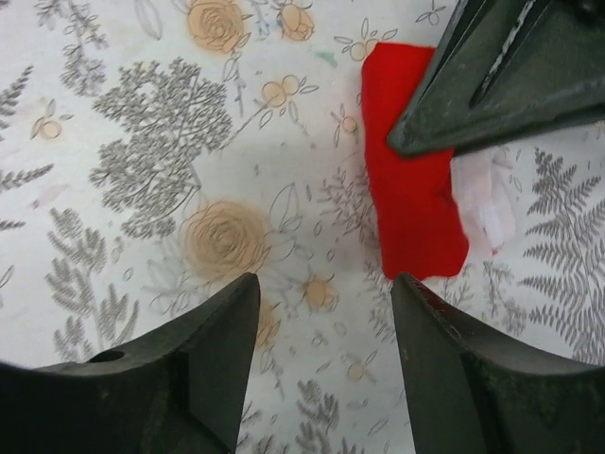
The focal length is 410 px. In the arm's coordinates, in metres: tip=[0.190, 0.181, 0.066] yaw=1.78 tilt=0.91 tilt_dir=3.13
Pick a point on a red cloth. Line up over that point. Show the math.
Red cloth: pixel (422, 236)
Where the gripper would land: (293, 267)
Gap right in the image: about 0.048 m
Gap up in the image: about 0.016 m
Image right, in the arm's axes = (cos(yaw), sin(yaw)) = (cos(1.78), sin(1.78)) = (-0.208, 0.978)
Image up, in the arm's axes = (-sin(yaw), cos(yaw)) = (-0.978, -0.208)
Move = gap right * image right + gap up * image up = 0.048 * (-0.208, 0.978) + 0.016 * (-0.978, -0.208) = (-0.026, 0.044) m
Target = tip + move = (0.190, 0.181) + (-0.026, 0.044) = (0.164, 0.225) m
Distance to move = sqrt((-0.026)^2 + 0.044^2) = 0.051 m
Already lined up (within 0.02 m)? 0.051 >= 0.02, so no
